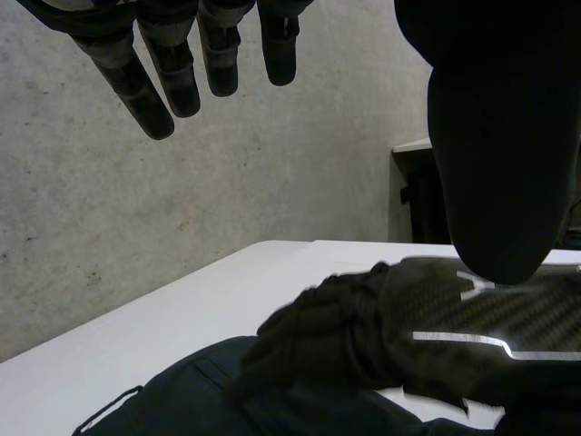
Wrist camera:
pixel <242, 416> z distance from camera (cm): 29.1
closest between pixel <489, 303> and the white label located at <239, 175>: Not in this picture
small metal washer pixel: Small metal washer not found
